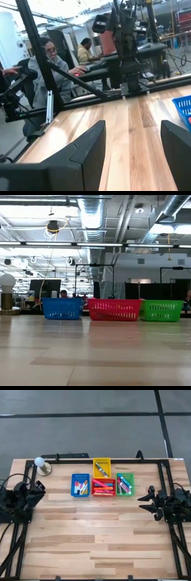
Query: The surface at (117, 107) is how far from the camera?
Result: 67.6 centimeters
Query: The surface at (17, 182) is how far from the camera?
Result: 3.9 centimeters
Query: The surface at (122, 141) is how far from the camera?
Result: 44.6 centimeters
Query: The surface at (165, 26) is how far from the camera?
Result: 440.1 centimeters
